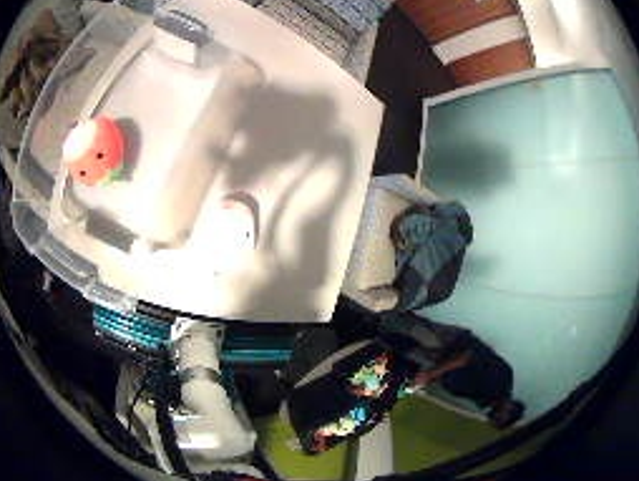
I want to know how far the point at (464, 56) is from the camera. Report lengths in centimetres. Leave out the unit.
205.4
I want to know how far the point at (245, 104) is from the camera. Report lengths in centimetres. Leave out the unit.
34.6
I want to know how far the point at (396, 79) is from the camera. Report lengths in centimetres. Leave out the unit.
175.8
